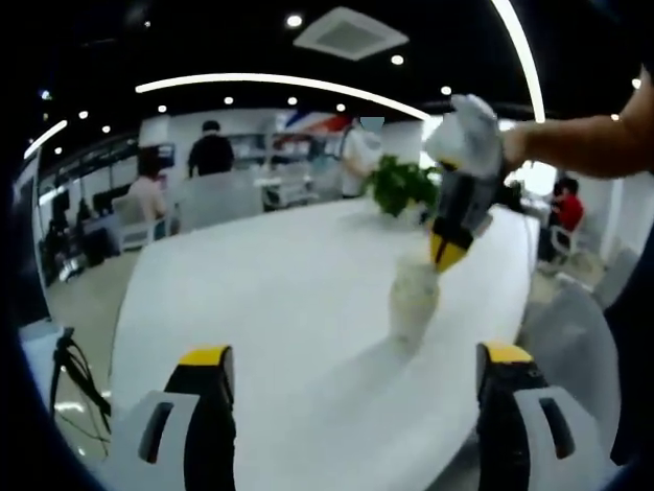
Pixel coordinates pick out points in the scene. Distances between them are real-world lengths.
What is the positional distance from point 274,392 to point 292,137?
226.03 inches

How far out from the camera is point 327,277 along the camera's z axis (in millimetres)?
545

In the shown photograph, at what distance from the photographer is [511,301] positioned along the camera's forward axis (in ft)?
1.259

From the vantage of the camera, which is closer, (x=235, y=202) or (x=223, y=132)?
(x=235, y=202)

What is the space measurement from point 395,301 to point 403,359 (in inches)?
4.11

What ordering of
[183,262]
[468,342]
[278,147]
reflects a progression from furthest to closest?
[278,147], [183,262], [468,342]

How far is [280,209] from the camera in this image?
2.978m

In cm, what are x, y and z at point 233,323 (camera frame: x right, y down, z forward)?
(-18.4, 14.8, 38.6)

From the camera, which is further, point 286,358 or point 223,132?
point 223,132

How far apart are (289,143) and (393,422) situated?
5743 millimetres

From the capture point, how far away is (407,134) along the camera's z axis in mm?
5488

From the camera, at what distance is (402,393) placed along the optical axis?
0.239 m

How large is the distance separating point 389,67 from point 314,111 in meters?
2.615

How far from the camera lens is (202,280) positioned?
534mm

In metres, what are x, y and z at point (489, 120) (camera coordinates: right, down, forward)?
(0.141, -0.114, 0.135)

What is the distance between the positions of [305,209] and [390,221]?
0.504m

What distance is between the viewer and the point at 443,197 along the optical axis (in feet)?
0.802

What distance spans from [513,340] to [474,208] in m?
0.294

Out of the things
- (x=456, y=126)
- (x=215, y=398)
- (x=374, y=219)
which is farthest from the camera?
(x=374, y=219)

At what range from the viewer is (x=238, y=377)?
0.886ft

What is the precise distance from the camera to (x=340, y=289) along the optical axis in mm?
493

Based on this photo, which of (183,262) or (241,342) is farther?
(183,262)

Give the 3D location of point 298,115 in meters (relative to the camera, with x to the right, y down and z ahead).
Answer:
(-0.813, -3.369, 5.056)
